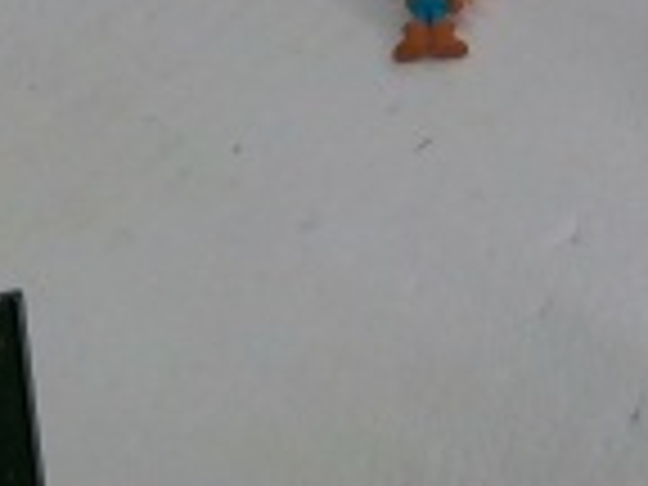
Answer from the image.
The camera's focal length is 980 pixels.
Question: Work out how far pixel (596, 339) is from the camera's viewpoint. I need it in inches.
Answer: Maybe 7.1 in.

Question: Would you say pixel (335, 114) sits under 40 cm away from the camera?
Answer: yes

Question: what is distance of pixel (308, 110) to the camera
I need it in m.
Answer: The depth is 0.235 m.

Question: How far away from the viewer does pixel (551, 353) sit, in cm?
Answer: Roughly 17.9 cm.

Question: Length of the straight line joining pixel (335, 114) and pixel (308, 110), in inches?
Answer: I'd say 0.3 in.

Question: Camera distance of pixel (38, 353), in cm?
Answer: I'd estimate 20.2 cm.

